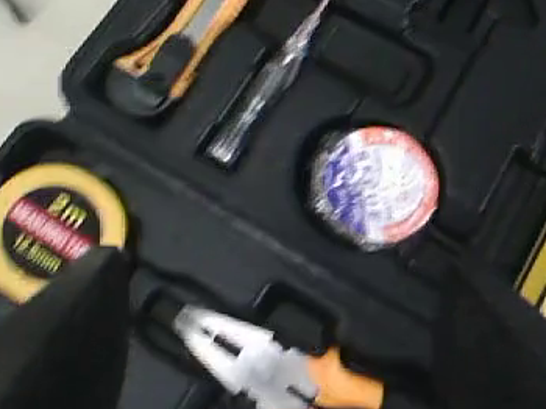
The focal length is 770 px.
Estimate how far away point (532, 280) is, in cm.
30.2
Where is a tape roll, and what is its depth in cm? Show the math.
Pixel: (375, 184)
Endpoints: (328, 225), (420, 143)
Size in the image = sqrt((420 - 328)^2 + (225 - 143)^2) = 123 px
True size: about 4.9 cm
Depth = focal length * true size / size in the image = 770 * 4.9 / 123 = 30.7 cm
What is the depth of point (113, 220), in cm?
30.3
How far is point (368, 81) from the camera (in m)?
0.336
